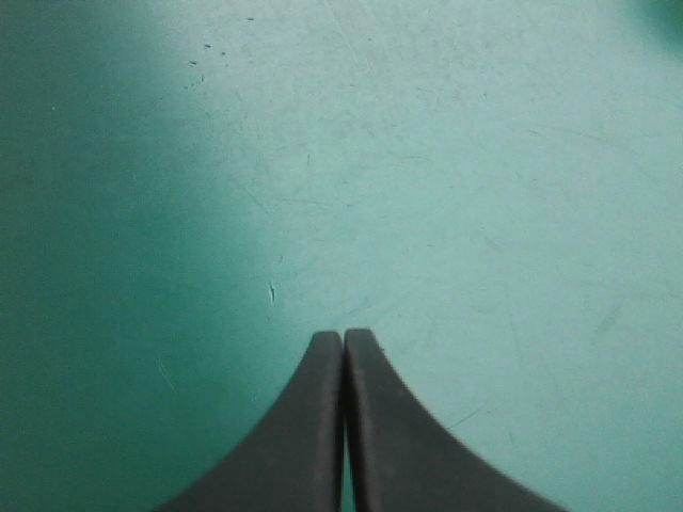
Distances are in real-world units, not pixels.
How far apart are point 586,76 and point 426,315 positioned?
0.156 metres

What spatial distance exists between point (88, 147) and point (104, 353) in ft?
0.342

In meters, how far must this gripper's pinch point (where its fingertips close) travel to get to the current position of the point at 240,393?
0.105

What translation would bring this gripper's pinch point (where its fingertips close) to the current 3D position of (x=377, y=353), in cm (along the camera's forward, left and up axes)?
(-1.7, -0.6, 0.7)

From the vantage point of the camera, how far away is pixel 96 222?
24.4 centimetres

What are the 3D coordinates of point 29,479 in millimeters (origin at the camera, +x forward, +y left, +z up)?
(199, 115, -94)

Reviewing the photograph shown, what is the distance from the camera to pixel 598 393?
209 mm

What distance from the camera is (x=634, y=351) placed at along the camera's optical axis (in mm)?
216

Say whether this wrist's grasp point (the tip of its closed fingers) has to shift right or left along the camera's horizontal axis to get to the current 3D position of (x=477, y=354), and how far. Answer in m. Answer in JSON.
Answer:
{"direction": "right", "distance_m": 0.055}

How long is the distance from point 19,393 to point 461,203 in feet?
0.665

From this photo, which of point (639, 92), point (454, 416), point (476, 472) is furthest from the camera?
point (639, 92)

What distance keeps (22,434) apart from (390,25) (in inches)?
10.19

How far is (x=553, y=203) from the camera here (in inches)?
9.62

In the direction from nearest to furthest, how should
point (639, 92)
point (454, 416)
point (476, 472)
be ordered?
1. point (476, 472)
2. point (454, 416)
3. point (639, 92)

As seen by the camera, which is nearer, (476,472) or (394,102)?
(476,472)

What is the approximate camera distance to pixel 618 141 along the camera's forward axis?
0.258 meters

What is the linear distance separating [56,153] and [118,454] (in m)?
0.147

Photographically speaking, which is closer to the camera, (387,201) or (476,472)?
(476,472)

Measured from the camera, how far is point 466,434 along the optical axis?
203 mm

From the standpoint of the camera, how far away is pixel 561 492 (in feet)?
0.640

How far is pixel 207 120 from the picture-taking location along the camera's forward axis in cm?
26.8

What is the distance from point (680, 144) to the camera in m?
0.256

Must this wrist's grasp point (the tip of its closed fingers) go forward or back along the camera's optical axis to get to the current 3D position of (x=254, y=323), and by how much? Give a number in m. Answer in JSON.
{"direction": "forward", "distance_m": 0.103}

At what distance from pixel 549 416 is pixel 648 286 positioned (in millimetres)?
73

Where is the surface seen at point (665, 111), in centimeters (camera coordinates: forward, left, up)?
(26.4, -16.2, 5.9)

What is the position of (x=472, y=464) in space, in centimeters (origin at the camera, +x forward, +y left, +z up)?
(6.7, -1.7, -3.0)
